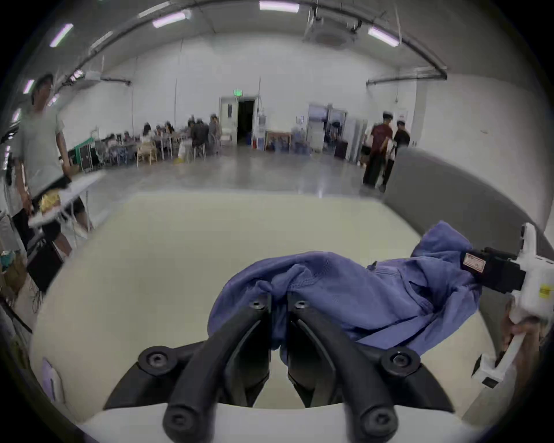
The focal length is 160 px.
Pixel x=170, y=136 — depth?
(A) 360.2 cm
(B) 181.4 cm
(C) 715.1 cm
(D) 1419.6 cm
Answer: A
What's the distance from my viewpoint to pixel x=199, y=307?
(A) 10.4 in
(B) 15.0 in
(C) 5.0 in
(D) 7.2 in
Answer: B
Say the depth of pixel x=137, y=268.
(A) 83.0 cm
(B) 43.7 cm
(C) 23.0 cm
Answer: B
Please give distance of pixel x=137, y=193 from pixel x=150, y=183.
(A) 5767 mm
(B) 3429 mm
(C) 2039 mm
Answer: C
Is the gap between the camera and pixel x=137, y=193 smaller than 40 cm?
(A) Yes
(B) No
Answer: B
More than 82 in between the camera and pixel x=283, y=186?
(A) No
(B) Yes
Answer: B
